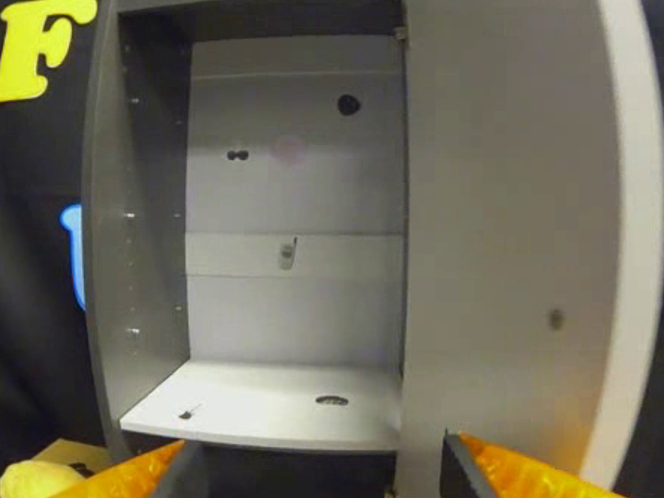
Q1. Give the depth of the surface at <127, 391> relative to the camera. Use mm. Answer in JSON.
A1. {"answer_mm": 640}

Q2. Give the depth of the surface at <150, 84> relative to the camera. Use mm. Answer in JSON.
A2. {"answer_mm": 689}

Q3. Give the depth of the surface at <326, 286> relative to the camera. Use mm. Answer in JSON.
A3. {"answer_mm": 887}

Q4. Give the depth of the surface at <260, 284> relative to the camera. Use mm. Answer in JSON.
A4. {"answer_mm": 892}

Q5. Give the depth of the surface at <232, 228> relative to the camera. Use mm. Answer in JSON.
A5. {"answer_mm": 884}

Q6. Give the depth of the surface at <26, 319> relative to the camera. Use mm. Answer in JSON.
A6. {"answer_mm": 1007}

